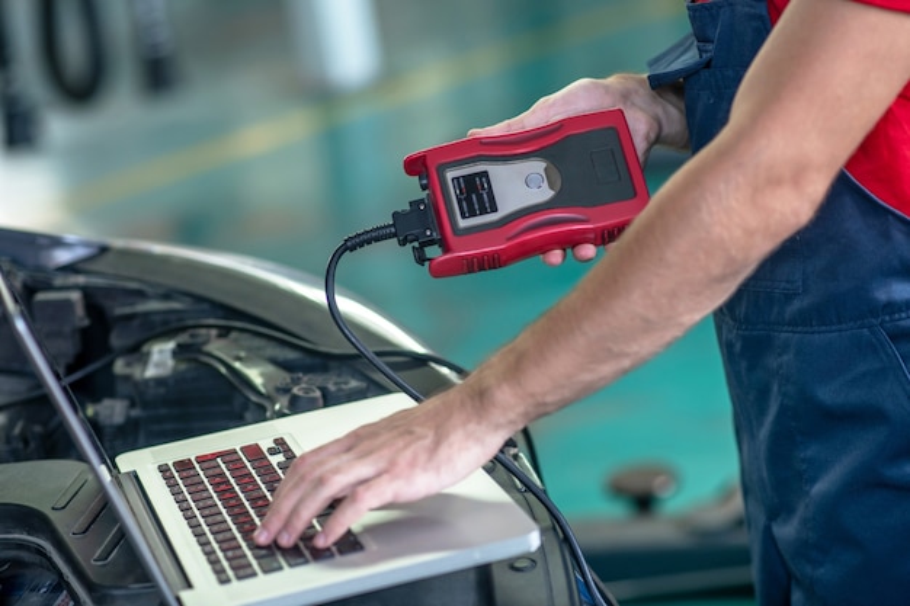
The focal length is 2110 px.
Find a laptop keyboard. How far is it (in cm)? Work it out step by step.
Pixel: (240, 509)
Opposite edges: (175, 461), (313, 561)
Span in the image = √((313 - 175)² + (561 - 461)²) = 170 px
Actual span ≈ 12.7 cm
Distance = focal length × actual span / span in the image = 2110 × 12.7 / 170 = 157.6 cm
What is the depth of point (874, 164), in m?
1.598
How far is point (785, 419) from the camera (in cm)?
168.8
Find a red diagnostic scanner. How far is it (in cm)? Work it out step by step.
Pixel: (529, 191)
Opposite edges: (413, 205), (637, 164)
Span in the image = √((637 - 413)² + (205 - 164)²) = 228 px
Actual span ≈ 18.7 cm
Distance = focal length × actual span / span in the image = 2110 × 18.7 / 228 = 173.1 cm
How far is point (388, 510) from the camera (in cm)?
152.6
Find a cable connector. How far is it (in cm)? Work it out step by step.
Pixel: (416, 228)
Opposite edges: (412, 201), (423, 262)
Span in the image = √((423 - 412)² + (262 - 201)²) = 62 px
Actual span ≈ 5.1 cm
Distance = focal length × actual span / span in the image = 2110 × 5.1 / 62 = 173.6 cm
